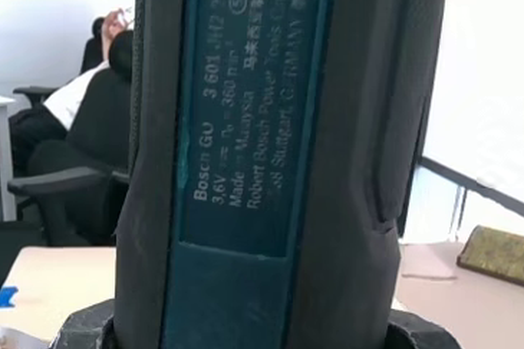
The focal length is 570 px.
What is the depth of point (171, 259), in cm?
6.7
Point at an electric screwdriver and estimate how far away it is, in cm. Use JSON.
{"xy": [289, 35], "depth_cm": 5.8}
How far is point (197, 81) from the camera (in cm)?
6.1
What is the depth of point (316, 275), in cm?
6.3
